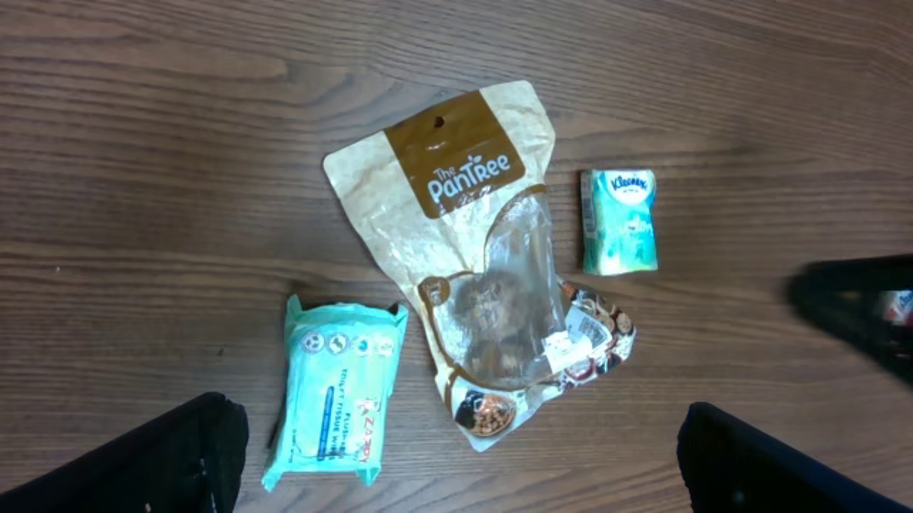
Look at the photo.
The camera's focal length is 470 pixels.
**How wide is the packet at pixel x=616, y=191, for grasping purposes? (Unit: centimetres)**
approx. 4.7cm

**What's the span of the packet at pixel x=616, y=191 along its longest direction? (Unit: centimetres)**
approx. 7.2cm

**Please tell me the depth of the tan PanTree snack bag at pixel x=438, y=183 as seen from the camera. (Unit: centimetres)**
approx. 28.5cm

